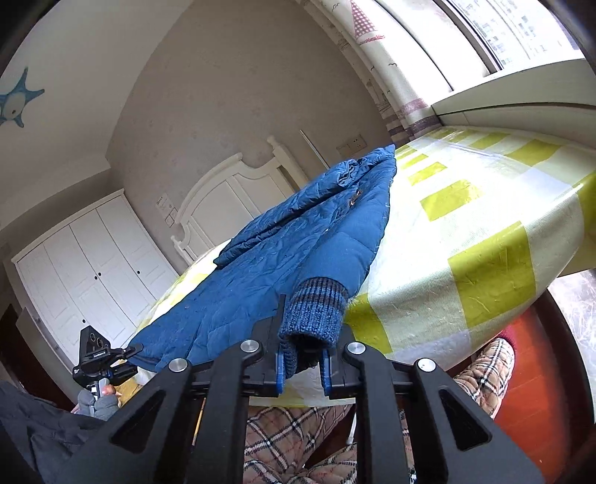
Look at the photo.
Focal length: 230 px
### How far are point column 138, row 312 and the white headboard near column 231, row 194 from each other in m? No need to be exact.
The estimated distance from the white headboard near column 231, row 194 to point column 138, row 312 is 1.6 metres.

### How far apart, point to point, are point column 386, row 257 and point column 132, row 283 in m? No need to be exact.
Measured point to point, point column 386, row 257 and point column 132, row 283 are 2.7 metres apart.

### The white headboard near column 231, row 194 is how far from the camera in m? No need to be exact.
Along the camera's viewing axis, the white headboard near column 231, row 194 is 1.7 metres out.

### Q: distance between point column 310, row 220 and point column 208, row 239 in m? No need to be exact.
The segment joining point column 310, row 220 and point column 208, row 239 has a length of 1.8 metres.

